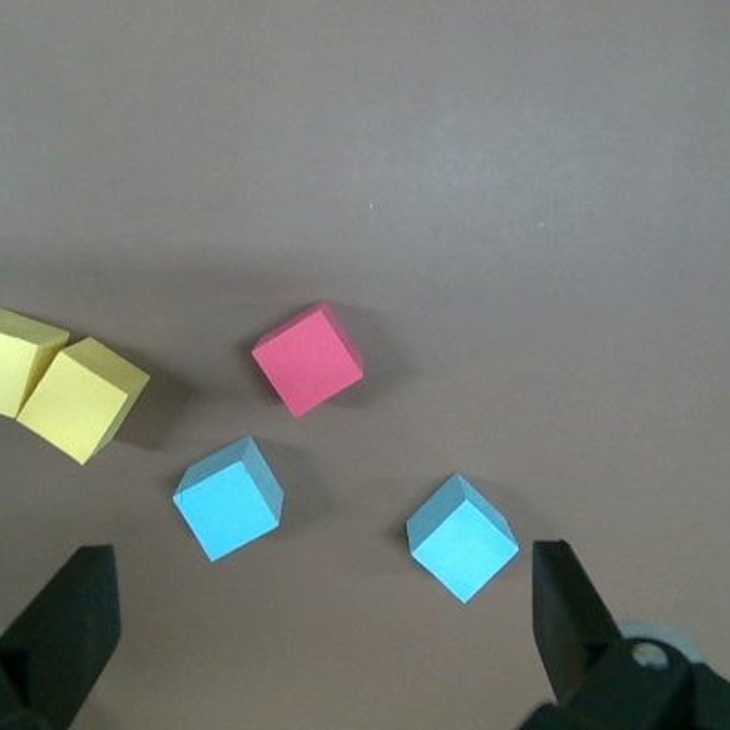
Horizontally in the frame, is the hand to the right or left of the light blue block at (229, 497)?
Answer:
right
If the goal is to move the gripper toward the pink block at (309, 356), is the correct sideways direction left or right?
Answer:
left
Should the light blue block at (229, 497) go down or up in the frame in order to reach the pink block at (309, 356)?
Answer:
up
